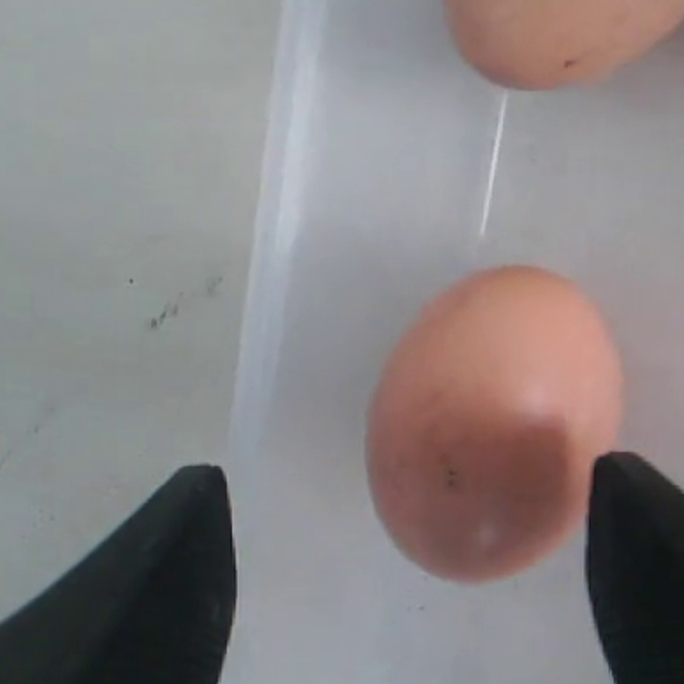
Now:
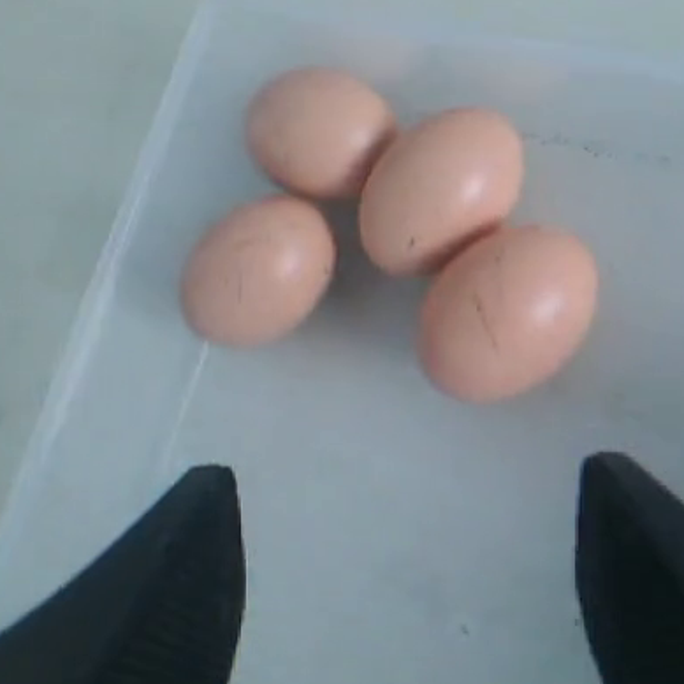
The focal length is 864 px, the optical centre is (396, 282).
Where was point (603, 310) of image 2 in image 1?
out of view
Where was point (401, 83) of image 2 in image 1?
out of view
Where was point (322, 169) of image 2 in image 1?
out of view
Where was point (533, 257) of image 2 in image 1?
out of view
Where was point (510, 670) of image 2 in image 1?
out of view
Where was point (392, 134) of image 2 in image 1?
out of view
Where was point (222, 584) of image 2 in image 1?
on the gripper
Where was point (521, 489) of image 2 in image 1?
out of view
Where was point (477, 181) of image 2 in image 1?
out of view
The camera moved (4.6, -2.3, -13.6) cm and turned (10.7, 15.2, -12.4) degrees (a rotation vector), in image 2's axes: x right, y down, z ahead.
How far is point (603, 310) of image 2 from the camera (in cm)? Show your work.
In image 1: out of view, so can't triangulate
Estimated depth ≈ 26.7 cm
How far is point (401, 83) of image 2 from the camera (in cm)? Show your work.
In image 1: out of view, so can't triangulate
Estimated depth ≈ 31.4 cm
